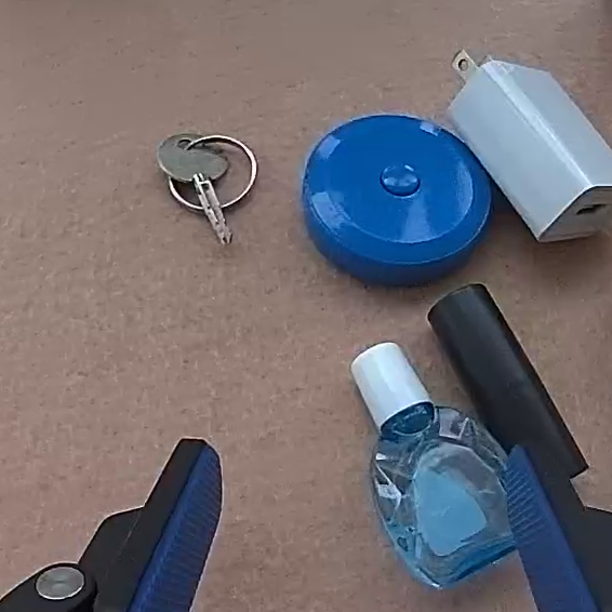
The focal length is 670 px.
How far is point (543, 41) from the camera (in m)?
0.22
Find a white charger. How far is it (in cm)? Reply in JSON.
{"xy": [537, 145], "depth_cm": 15.8}
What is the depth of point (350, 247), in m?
0.16
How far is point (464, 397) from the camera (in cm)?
15.5
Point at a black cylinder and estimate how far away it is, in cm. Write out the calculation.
Location: (507, 394)
Opposite edges: (474, 406), (535, 371)
Size in the image = sqrt((535 - 474)^2 + (406 - 371)^2) = 70 px
Actual size: about 1.6 cm
Depth = focal length * actual size / size in the image = 670 * 1.6 / 70 = 15.3 cm
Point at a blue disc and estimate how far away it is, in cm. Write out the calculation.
Location: (393, 194)
Opposite edges: (302, 200), (491, 200)
Size in the image = 491 - 302 = 189 px
Actual size: about 4.8 cm
Depth = focal length * actual size / size in the image = 670 * 4.8 / 189 = 17.0 cm
